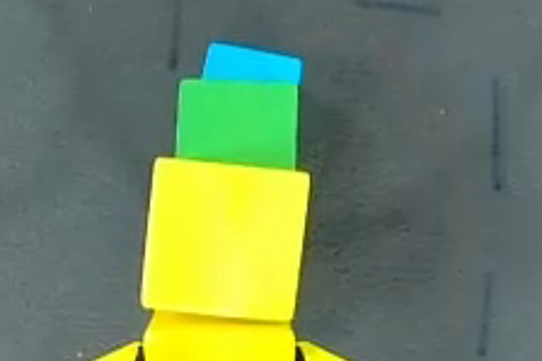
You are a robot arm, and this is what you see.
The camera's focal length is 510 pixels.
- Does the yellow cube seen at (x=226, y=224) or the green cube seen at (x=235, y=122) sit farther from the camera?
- the green cube
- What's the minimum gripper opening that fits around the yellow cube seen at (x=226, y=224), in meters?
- Somewhere near 0.029 m.
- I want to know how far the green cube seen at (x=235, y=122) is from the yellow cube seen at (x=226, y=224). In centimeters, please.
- 3.6 cm
